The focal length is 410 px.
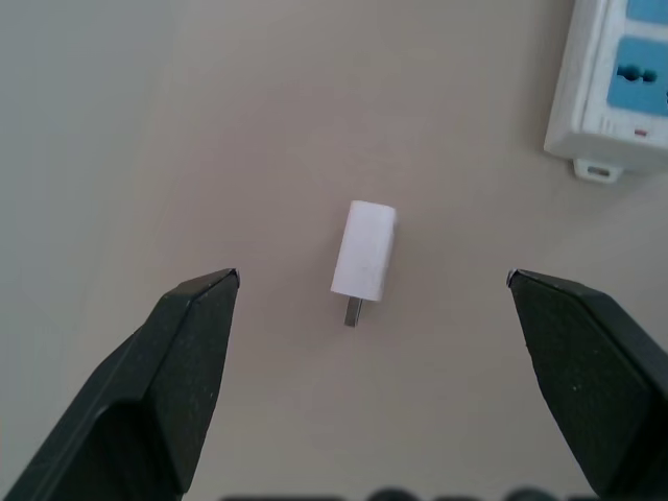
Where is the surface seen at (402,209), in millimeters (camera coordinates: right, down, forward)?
(36, -23, 220)

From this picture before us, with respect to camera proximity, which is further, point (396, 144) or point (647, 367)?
point (396, 144)

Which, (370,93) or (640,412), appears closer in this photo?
(640,412)

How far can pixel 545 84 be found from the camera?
215mm

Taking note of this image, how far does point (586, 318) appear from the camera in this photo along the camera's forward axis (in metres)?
0.07

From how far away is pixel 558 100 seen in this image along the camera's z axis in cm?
20.6

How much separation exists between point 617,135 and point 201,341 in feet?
0.63

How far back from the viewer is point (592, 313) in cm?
7.1

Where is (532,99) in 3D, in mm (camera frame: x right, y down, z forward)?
(104, -80, 216)

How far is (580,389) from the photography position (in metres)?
0.07

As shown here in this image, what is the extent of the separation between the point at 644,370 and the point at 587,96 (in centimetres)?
16.4

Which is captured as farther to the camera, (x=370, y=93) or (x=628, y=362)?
(x=370, y=93)

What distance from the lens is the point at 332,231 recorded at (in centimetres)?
22.4

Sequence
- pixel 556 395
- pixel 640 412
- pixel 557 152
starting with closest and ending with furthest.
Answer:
pixel 640 412, pixel 556 395, pixel 557 152

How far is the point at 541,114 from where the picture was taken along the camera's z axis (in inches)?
8.44

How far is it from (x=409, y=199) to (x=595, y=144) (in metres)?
0.09

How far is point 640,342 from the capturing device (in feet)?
0.21

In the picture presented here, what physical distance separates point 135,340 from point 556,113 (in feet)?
0.71

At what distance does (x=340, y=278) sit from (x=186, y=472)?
0.12 m

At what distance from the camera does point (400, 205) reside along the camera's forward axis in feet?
0.72

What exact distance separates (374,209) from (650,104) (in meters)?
0.13

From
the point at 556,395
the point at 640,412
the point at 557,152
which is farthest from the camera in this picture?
the point at 557,152

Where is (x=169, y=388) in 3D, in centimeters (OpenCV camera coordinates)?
(-2.5, 2.1, 6.4)
